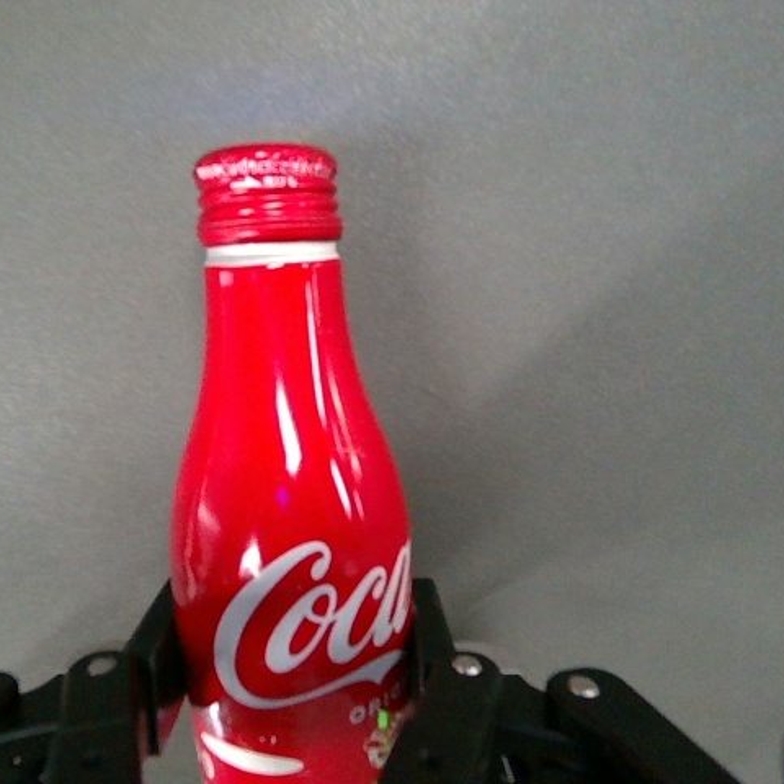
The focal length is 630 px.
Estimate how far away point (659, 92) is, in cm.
14.5
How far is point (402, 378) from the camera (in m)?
0.157
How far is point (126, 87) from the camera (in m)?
0.146
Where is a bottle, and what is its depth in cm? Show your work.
Pixel: (289, 562)
Edges: (182, 463), (392, 463)
Span in the image = 392 - 182 = 210 px
Physical span: about 4.1 cm
Depth = focal length * physical span / span in the image = 630 * 4.1 / 210 = 12.3 cm
